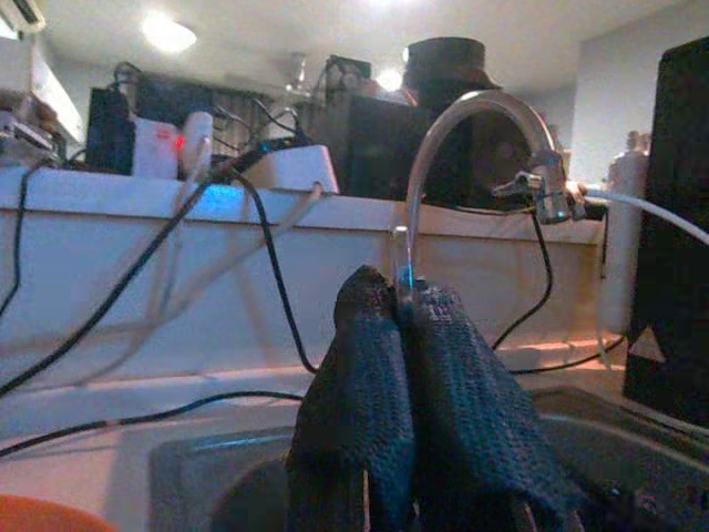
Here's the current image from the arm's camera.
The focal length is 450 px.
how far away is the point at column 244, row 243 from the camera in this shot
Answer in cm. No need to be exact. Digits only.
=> 46
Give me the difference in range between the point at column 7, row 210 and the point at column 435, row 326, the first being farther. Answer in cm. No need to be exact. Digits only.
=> 29
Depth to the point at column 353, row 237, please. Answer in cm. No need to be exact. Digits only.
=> 51
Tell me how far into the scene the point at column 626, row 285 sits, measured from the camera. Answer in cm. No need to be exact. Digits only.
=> 58
